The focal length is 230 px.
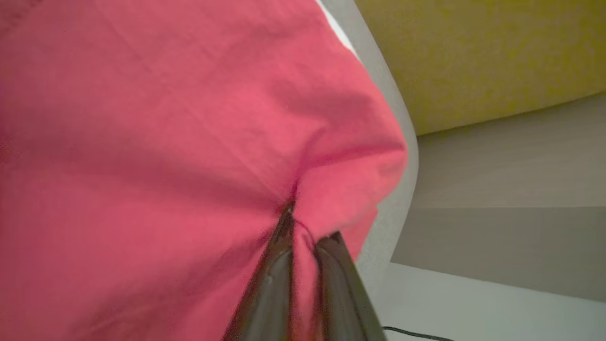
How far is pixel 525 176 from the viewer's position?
0.296 meters

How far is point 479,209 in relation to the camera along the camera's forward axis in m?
0.314

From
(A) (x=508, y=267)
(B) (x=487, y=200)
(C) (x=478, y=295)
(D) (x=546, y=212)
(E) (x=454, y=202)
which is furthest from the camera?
(C) (x=478, y=295)

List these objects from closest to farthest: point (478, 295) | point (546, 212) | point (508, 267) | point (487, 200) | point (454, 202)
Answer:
point (546, 212), point (487, 200), point (454, 202), point (508, 267), point (478, 295)

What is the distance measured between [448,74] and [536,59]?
0.320 feet

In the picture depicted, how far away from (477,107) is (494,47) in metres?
0.093

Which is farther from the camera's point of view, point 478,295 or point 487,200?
point 478,295

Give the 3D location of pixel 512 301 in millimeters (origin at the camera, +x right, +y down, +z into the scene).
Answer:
(371, 200, 400)

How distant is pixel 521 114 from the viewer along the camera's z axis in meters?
0.346

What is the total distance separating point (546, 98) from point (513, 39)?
100 mm

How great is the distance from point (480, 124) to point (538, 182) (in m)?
0.146

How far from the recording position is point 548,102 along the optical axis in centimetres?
30.2

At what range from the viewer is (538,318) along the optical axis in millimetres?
369

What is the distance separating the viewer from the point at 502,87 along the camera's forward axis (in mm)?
312

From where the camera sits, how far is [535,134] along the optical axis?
1.042 feet

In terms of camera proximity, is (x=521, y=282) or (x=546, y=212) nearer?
(x=546, y=212)

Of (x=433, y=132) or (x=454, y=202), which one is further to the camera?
(x=433, y=132)

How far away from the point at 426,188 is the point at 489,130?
0.136 m

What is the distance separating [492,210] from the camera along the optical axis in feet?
0.997

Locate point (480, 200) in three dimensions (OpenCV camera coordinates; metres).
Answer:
(0.245, 0.014, 0.317)

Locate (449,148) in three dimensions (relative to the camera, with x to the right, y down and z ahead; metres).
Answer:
(0.256, -0.073, 0.405)

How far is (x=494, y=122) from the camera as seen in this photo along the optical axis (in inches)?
14.63

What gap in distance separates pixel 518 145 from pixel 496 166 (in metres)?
0.043
